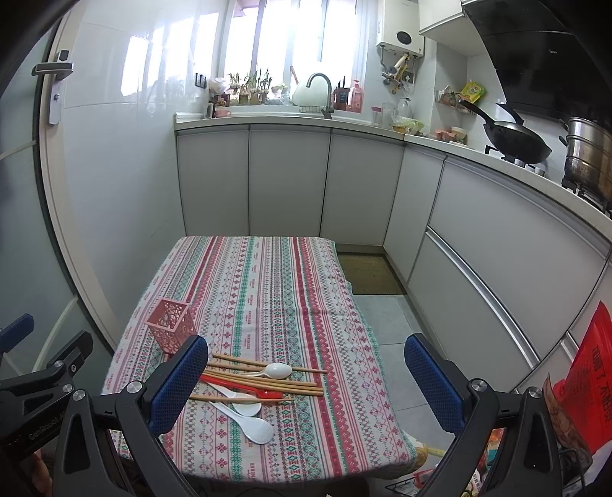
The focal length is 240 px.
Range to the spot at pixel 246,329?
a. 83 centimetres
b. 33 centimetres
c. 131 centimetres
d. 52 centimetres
d
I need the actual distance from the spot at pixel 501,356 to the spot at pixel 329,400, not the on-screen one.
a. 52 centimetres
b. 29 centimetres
a
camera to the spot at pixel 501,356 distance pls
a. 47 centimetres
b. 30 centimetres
a
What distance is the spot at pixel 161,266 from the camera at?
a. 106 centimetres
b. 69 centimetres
b
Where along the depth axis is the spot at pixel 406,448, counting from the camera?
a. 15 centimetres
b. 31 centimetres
b
